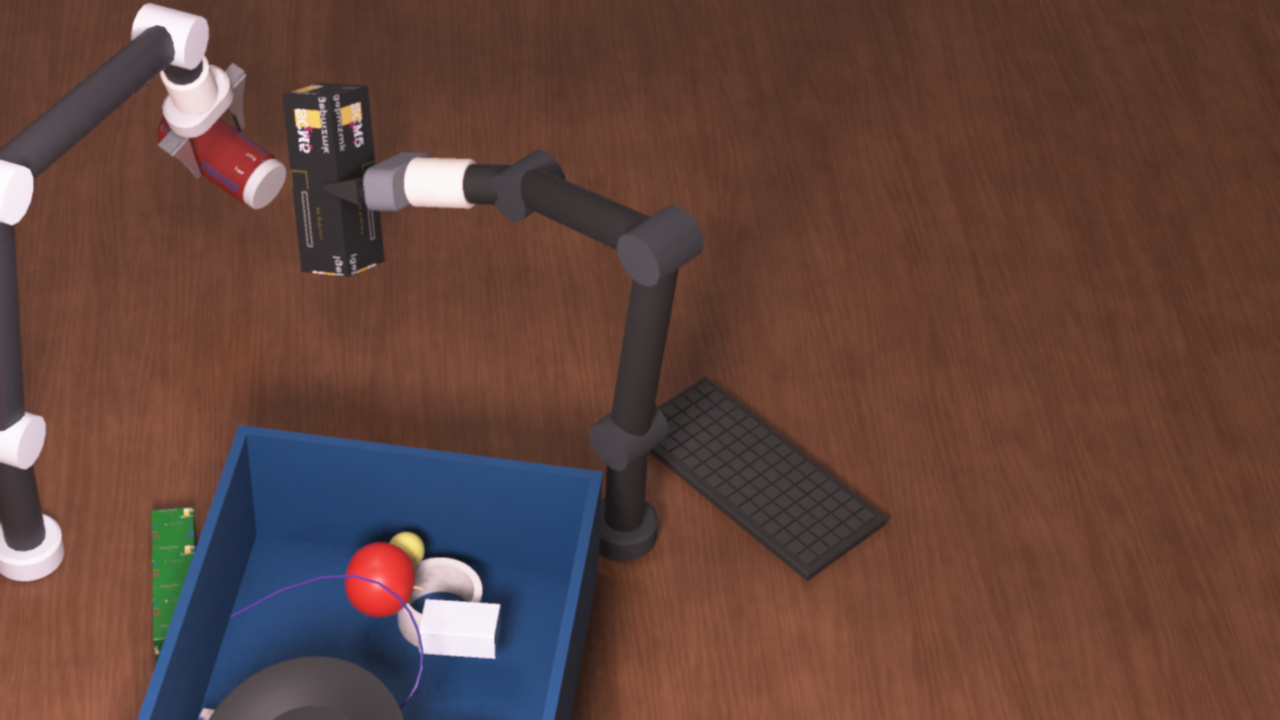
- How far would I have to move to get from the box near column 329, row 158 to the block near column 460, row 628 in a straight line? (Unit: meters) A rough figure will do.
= 0.6
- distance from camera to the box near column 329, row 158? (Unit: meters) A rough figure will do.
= 2.8
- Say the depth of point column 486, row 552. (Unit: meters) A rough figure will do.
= 2.8
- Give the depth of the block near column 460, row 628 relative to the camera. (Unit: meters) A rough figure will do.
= 2.6
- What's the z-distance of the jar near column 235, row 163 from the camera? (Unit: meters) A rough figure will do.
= 2.9
